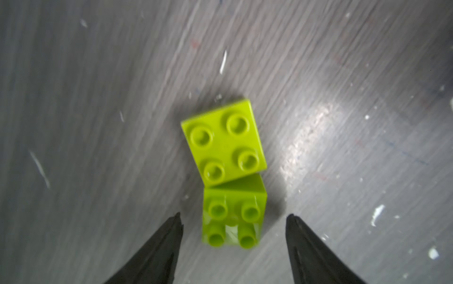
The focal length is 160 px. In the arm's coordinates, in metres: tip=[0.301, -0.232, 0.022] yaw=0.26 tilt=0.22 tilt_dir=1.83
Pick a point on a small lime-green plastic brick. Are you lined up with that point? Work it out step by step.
Small lime-green plastic brick: at (235, 191)
Spot straight below the gripper: (230, 226)
Offset right in the image ~ 0.003 m
Offset up in the image ~ 0.029 m
Image right, in the arm's axes = (cos(yaw), sin(yaw)) = (cos(0.26), sin(0.26)) = (0.966, 0.257)
Image up, in the arm's axes = (-sin(yaw), cos(yaw)) = (-0.257, 0.966)
Move = offset right * image right + offset up * image up = 0.003 * (0.966, 0.257) + 0.029 * (-0.257, 0.966) = (-0.005, 0.029) m
Goal = tip + move = (0.301, -0.232) + (-0.005, 0.029) = (0.296, -0.203) m
Distance to move = sqrt((-0.005)**2 + 0.029**2) = 0.029 m
Lined up (within 0.02 m)? 0.029 >= 0.02, so no
